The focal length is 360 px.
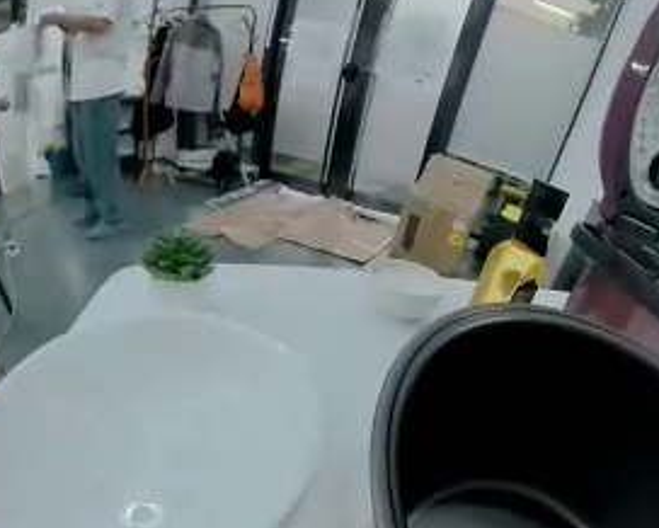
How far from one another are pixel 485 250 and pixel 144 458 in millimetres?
2732

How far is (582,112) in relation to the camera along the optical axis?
2.376 metres

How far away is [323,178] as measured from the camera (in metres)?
3.478

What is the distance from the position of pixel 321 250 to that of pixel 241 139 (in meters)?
1.555

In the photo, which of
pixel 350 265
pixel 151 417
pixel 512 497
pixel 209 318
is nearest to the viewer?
pixel 512 497

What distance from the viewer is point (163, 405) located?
10.20 inches

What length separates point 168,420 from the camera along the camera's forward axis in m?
0.250

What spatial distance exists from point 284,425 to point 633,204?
0.423 metres

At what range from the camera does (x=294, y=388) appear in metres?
0.257

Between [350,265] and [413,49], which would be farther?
[413,49]

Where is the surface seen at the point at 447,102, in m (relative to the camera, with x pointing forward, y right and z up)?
(2.891, 0.856, 1.322)

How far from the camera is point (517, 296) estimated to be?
0.288 metres

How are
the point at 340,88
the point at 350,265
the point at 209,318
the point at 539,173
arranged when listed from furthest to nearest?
the point at 340,88 > the point at 539,173 > the point at 350,265 > the point at 209,318

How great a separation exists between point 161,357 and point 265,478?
5.27 inches

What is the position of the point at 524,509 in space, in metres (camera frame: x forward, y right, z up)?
(0.130, 0.091, -0.116)

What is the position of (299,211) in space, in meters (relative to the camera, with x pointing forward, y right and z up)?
(3.066, -0.238, 0.409)

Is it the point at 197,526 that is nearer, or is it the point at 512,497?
the point at 512,497

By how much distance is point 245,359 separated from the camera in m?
0.289

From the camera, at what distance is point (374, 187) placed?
335.9cm

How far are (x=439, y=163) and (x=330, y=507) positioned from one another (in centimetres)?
277.7

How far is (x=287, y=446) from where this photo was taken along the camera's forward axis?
22.5 cm

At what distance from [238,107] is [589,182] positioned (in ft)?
8.864

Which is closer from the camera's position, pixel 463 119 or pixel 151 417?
pixel 151 417
